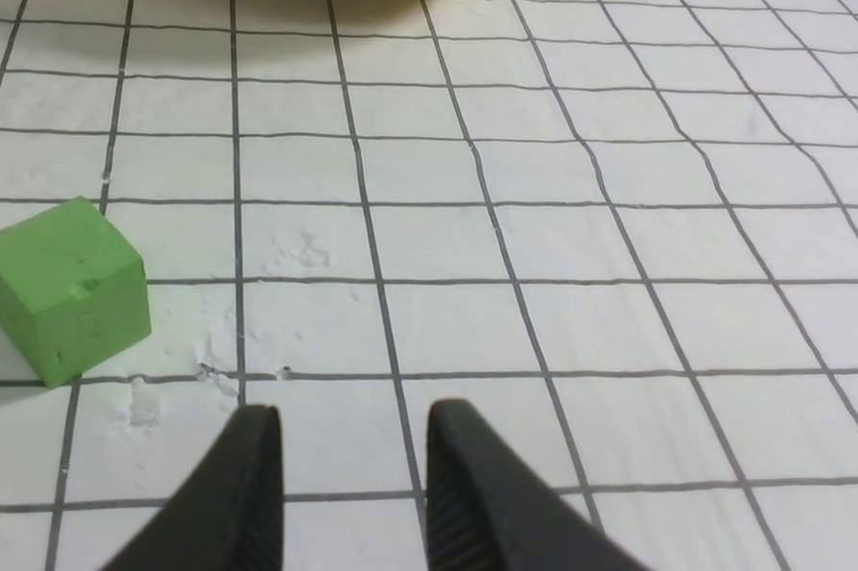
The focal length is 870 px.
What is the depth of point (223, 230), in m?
0.305
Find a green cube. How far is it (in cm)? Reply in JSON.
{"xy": [64, 289], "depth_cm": 23.3}
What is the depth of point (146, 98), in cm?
35.8
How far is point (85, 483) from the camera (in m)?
0.231
